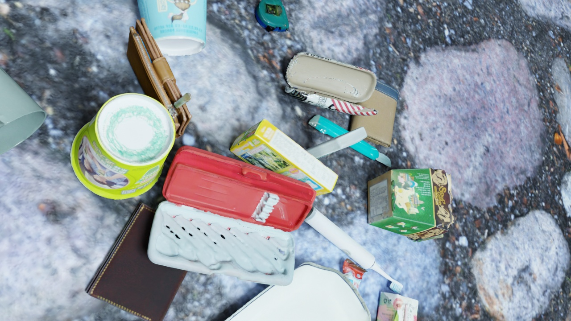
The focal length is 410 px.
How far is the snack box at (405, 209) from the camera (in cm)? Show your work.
Edge pixels: (367, 204), (451, 204)
Actual size ~ 14.2 cm
Size in pixels = 451 - 367 = 84 px
Depth = focal length * actual size / size in pixels = 410 * 14.2 / 84 = 69.3 cm
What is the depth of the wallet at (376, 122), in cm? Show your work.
Edge pixels: (391, 87), (366, 140)
Actual size ~ 10.7 cm
Size in pixels = sqrt((391 - 366)**2 + (140 - 87)**2) = 59 px
Depth = focal length * actual size / size in pixels = 410 * 10.7 / 59 = 74.4 cm
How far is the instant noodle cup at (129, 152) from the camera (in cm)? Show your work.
Edge pixels: (124, 93), (124, 199)
Actual size ~ 12.2 cm
Size in pixels = 199 - 93 = 106 px
Depth = focal length * actual size / size in pixels = 410 * 12.2 / 106 = 47.2 cm
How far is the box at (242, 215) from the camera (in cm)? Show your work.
Edge pixels: (152, 223), (294, 263)
Actual size ~ 19.3 cm
Size in pixels = sqrt((294 - 152)**2 + (263 - 223)**2) = 148 px
Depth = focal length * actual size / size in pixels = 410 * 19.3 / 148 = 53.5 cm
